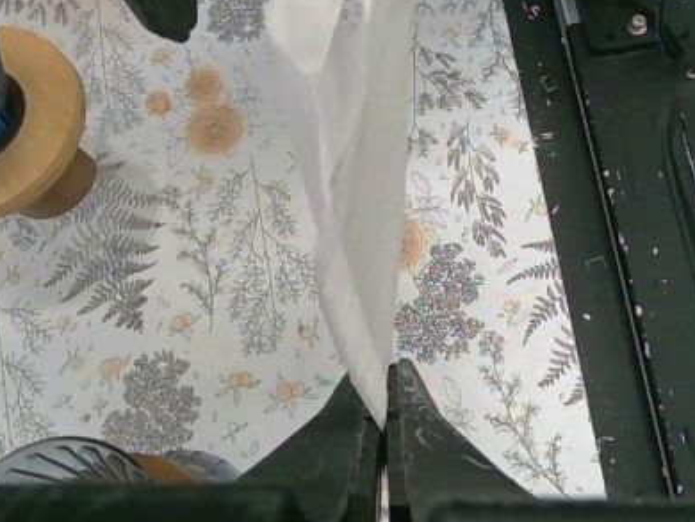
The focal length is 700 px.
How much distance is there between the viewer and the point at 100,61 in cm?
59.0

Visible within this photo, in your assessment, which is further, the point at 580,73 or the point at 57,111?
the point at 580,73

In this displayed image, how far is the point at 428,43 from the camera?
537 mm

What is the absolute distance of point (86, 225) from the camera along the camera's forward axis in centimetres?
54.3

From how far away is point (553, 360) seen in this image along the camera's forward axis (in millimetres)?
444

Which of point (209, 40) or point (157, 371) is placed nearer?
point (157, 371)

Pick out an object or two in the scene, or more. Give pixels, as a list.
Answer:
- coffee filter (355, 155)

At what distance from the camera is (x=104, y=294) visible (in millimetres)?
521

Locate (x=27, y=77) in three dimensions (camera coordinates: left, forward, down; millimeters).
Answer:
(181, 409, -104)

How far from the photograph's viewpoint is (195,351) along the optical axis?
1.620ft

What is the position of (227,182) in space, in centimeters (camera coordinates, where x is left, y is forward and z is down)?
(9.0, 53.2, -5.9)

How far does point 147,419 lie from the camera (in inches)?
19.09

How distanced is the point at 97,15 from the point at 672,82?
0.467 m

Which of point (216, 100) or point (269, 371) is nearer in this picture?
point (269, 371)

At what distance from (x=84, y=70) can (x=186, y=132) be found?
114mm

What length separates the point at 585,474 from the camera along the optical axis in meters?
0.418

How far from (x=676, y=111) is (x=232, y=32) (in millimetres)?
347
